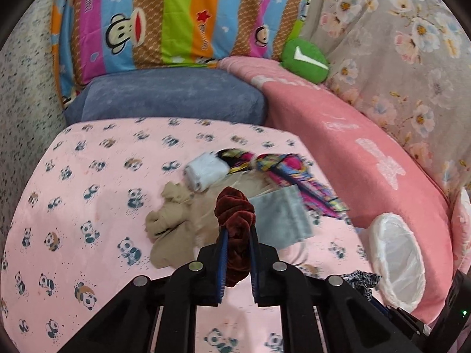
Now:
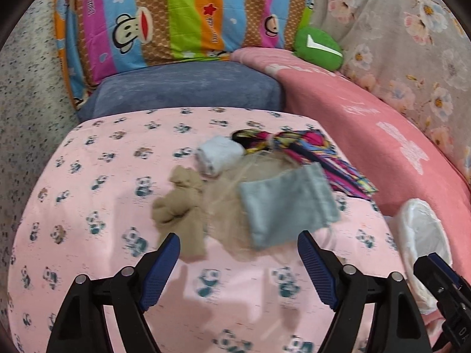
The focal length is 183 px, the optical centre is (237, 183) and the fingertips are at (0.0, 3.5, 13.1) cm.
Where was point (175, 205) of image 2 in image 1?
[167, 219]
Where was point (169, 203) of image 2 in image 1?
[161, 217]
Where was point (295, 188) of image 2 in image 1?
[274, 208]
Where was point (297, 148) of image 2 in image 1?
[277, 171]
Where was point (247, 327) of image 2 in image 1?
[232, 326]
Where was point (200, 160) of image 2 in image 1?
[187, 176]
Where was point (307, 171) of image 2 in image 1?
[285, 193]
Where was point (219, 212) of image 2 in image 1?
[206, 226]
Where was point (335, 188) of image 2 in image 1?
[309, 208]
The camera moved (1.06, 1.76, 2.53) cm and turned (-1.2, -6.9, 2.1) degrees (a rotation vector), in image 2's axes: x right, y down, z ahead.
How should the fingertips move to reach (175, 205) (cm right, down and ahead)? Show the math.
In image 1: (167, 219)
Lens distortion: too large to triangulate
Estimated depth ≈ 18.4 cm
Right of the camera ≈ -6.6 cm
Down from the camera ≈ 2.3 cm
From the fingertips = (right, down, depth) - fingertips = (-6.6, 2.3, 18.4) - (0.0, 3.5, 13.1) = (-6.6, -1.2, 5.3) cm
Would the fingertips close on that exact spot? no
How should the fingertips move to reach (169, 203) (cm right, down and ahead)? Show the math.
In image 1: (161, 217)
Lens distortion: too large to triangulate
Estimated depth ≈ 18.2 cm
Right of the camera ≈ -7.2 cm
Down from the camera ≈ 2.1 cm
From the fingertips = (right, down, depth) - fingertips = (-7.2, 2.1, 18.2) - (0.0, 3.5, 13.1) = (-7.2, -1.4, 5.1) cm
Would the fingertips close on that exact spot? no
